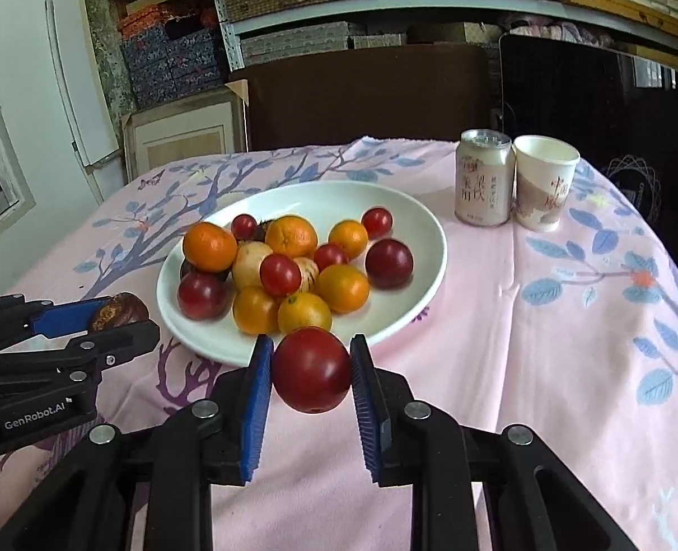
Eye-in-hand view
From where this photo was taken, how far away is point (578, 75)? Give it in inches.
26.7 inches

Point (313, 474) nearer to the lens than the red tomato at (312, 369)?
nope

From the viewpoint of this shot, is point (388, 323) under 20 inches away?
yep

